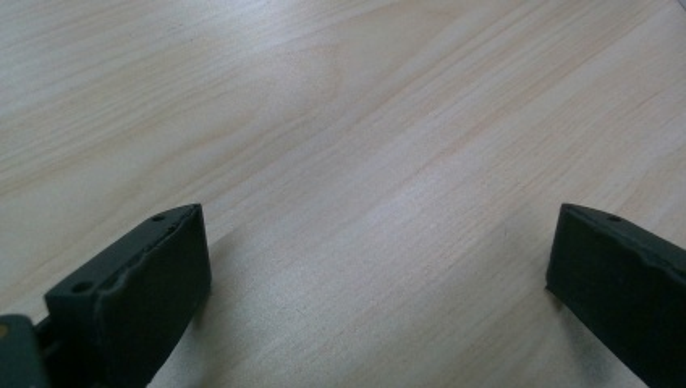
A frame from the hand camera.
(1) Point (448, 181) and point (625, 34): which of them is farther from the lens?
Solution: Point (625, 34).
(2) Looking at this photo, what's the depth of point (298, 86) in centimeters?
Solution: 13.2 cm.
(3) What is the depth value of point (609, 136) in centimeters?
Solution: 12.2 cm.
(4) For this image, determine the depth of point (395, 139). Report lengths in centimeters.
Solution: 12.2 cm.
